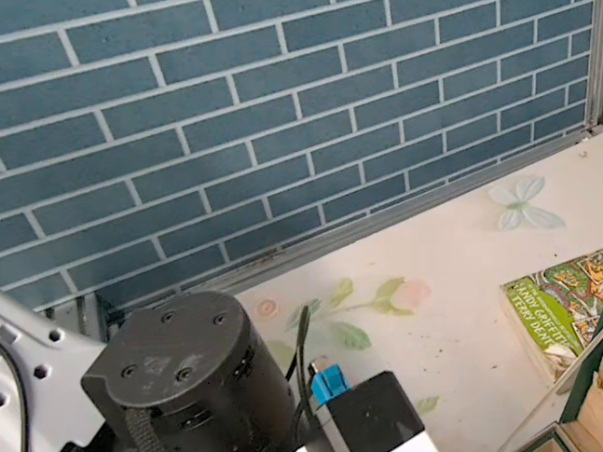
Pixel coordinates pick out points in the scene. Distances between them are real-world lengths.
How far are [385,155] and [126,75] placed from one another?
32.2 centimetres

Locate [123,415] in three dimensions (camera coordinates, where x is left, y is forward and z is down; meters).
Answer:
(0.068, 0.316, 0.074)

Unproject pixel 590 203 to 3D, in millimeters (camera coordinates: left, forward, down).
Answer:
(-379, 770, -24)

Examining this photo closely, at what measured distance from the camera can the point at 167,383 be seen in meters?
0.290

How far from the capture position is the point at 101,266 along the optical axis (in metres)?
0.818

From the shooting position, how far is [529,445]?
0.504m

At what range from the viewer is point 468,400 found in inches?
24.63

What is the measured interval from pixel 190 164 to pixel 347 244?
21.0 cm

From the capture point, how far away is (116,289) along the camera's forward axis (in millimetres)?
846

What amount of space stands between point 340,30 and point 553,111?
387 mm

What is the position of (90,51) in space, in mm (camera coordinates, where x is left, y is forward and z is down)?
(183, 675, -156)

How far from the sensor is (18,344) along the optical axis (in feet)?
1.162

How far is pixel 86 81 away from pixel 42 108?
1.71 inches

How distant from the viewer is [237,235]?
0.857 m

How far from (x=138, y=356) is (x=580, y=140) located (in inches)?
30.15

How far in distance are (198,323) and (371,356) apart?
404mm

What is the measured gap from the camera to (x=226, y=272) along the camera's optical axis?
0.870 m

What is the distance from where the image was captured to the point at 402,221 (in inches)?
32.27
